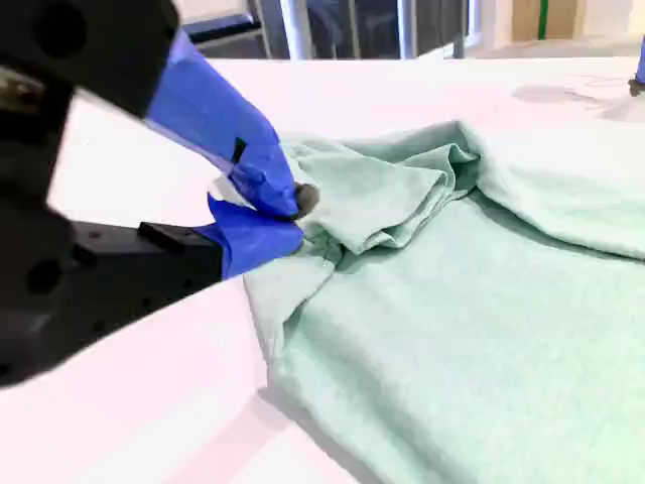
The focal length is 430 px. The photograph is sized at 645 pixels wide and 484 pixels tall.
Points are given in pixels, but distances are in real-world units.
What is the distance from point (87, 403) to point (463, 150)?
210 mm

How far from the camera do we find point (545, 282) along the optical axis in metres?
0.174

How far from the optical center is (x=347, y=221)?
0.671 ft

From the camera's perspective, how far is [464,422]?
0.131 meters

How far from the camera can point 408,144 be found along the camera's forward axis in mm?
263

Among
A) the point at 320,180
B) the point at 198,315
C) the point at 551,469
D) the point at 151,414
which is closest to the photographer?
the point at 551,469

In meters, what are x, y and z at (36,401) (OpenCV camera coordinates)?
(-0.109, 0.065, 0.157)

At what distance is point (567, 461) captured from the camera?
0.383 feet

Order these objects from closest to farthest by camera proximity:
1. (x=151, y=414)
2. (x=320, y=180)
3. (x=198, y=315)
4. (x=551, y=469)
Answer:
(x=551, y=469), (x=151, y=414), (x=198, y=315), (x=320, y=180)

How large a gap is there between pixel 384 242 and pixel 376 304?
0.036m

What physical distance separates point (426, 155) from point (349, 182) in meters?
0.047

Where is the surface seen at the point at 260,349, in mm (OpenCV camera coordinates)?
(-33, 50, 169)

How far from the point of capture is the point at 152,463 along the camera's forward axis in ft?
0.429

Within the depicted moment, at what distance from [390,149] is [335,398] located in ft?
0.570

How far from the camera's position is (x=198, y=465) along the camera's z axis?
12.8cm

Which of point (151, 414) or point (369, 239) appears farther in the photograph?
point (369, 239)

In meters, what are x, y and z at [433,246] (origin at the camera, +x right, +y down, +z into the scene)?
(0.042, 0.007, 0.203)

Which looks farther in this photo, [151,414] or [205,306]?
[205,306]

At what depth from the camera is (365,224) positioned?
0.202 meters

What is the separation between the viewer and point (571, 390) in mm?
136

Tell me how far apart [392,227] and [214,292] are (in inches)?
3.60

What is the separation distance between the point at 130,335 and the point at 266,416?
0.080m

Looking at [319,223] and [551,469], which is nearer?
[551,469]
